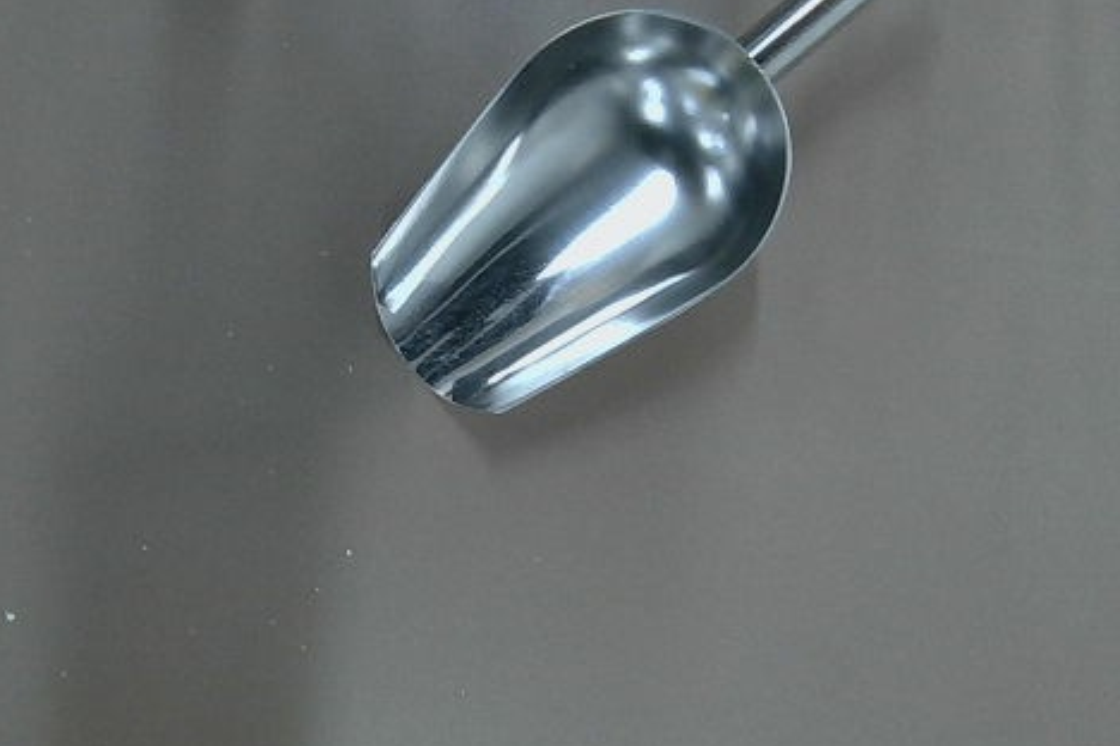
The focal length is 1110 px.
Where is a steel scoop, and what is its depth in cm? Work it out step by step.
Position in the image: (580, 206)
Edges: (634, 10), (766, 231)
Span in the image = √((766 - 634)² + (231 - 10)²) = 257 px
Actual span ≈ 8.2 cm
Distance = focal length · actual span / span in the image = 1110 · 8.2 / 257 = 35.4 cm
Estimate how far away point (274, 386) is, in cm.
38.4
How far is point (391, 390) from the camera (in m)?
0.38
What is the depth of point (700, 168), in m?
0.36
